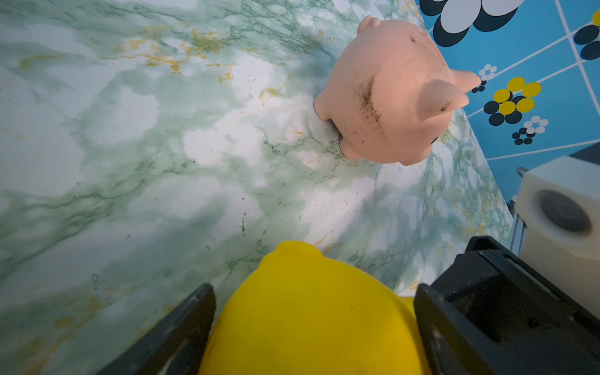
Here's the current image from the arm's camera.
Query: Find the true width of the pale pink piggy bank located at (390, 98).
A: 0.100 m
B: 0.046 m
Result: A: 0.100 m
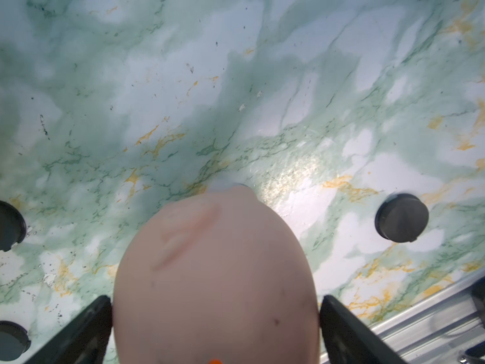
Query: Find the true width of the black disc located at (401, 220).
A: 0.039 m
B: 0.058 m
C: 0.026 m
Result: A: 0.039 m
